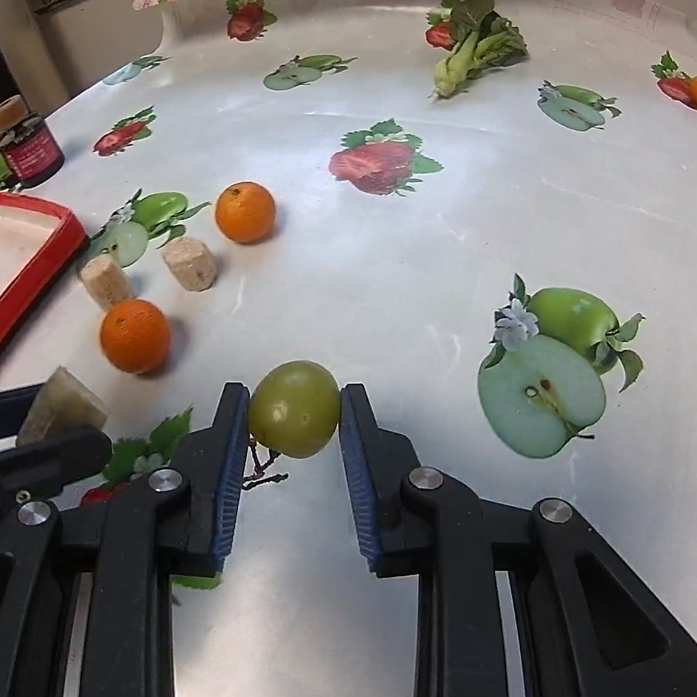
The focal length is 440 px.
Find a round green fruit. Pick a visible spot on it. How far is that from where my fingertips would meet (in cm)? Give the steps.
Where the fingertips would meet: at (294, 405), depth ~ 12.9 cm
Round green fruit: at (296, 418), depth ~ 11.2 cm
Forward = object depth - fingertip depth = 11.2 - 12.9 = -1.7 cm
Right of the fingertips ~ 0.0 cm
Down from the fingertips ~ -0.1 cm
Distance = sqrt(forward**2 + right**2 + down**2) = sqrt((-1.7)**2 + 0.0**2 + (-0.1)**2) = 1.7 cm
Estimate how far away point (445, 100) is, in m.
0.326
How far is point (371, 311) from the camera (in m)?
0.207
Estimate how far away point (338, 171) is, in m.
0.284
